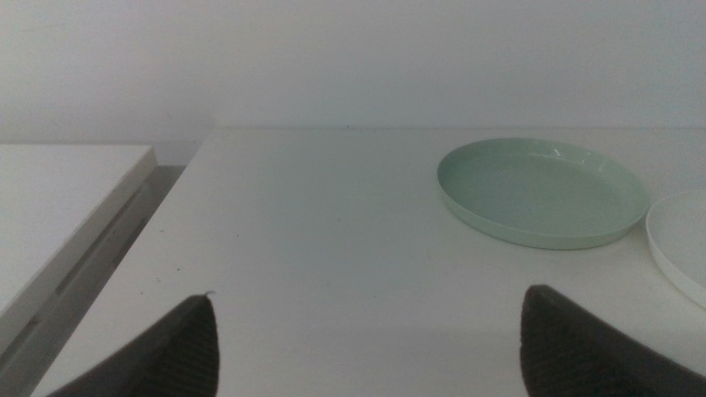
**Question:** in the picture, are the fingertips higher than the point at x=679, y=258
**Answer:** no

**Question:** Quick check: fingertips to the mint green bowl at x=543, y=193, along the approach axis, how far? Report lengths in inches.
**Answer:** 13.7

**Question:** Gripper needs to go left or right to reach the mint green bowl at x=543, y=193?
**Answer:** right

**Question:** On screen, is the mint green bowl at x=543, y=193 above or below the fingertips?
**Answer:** above

